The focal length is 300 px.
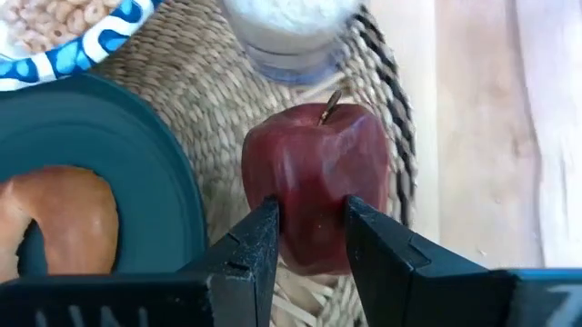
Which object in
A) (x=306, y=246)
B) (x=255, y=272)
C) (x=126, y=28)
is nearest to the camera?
(x=255, y=272)

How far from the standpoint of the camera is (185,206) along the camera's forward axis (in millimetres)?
160

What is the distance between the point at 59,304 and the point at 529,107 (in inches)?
9.03

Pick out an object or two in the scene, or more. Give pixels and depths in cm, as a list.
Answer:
- red apple (317, 180): 10.1 cm

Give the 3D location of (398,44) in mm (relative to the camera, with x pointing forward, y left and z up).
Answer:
(188, -70, 75)

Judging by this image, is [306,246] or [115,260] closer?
[306,246]

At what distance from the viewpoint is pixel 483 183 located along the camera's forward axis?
170 millimetres

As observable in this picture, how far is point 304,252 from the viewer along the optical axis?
10.8 centimetres

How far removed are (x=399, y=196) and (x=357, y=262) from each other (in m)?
0.09

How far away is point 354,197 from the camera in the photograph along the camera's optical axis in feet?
0.34

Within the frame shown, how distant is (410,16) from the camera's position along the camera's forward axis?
191 mm

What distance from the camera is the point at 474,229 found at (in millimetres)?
166

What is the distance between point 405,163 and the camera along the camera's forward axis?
0.17 m

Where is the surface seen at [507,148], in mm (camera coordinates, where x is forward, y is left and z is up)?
(173, -130, 8)

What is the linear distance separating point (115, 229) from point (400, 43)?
20.3 centimetres

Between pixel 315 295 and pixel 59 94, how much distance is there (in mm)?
185

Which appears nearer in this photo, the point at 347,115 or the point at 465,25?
the point at 347,115

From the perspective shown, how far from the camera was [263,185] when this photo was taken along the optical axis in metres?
0.11
